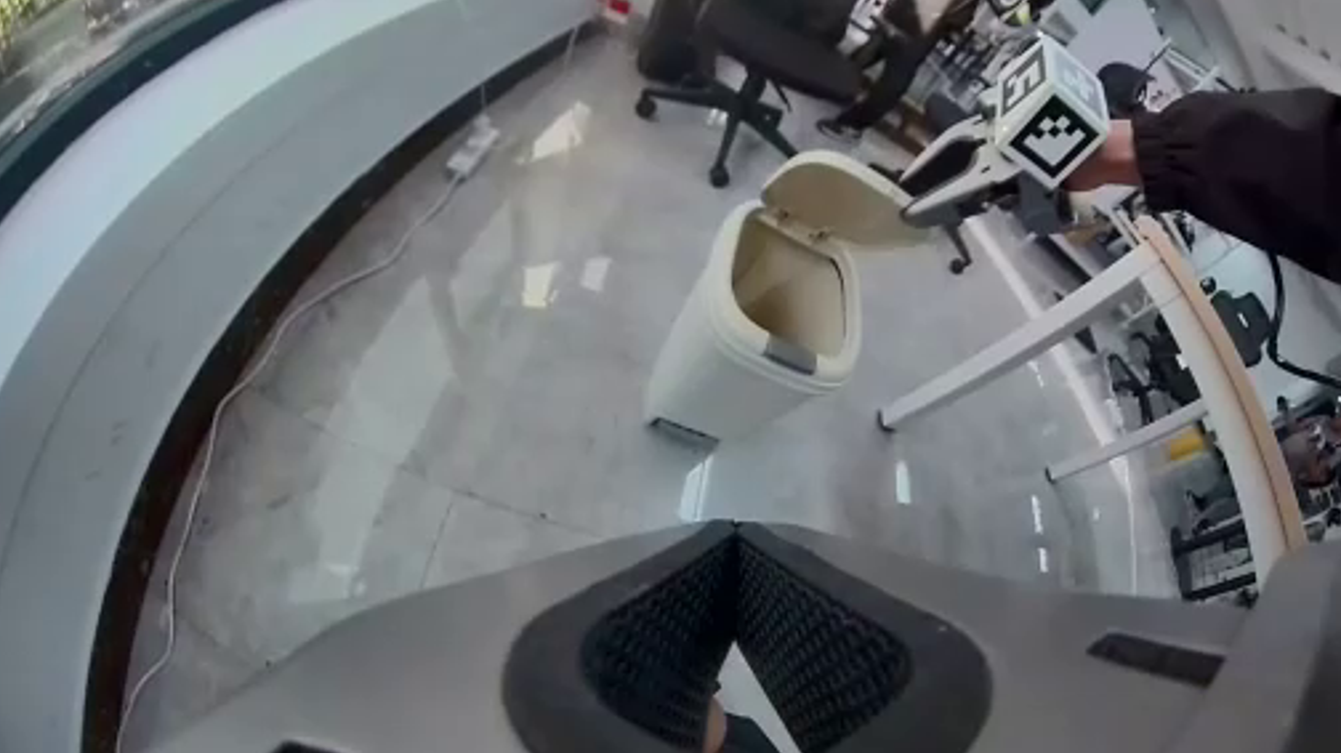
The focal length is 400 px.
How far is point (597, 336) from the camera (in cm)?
78.9
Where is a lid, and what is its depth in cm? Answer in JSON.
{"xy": [850, 203], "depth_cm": 41.3}
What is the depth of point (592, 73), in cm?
126.9
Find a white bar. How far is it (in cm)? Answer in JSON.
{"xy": [1092, 458], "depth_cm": 111.4}
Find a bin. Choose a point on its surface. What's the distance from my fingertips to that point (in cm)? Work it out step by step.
Where the fingertips would meet: pixel (753, 513), depth ≈ 11.0 cm
Bin: pixel (762, 339), depth ≈ 44.3 cm
Forward = object depth - fingertip depth = 44.3 - 11.0 = 33.3 cm
Right of the fingertips ≈ 3.2 cm
Down from the fingertips ≈ -4.2 cm
Straight-line distance = √(forward² + right² + down²) = √(33.3² + 3.2² + (-4.2)²) = 33.7 cm
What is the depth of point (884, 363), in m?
1.13
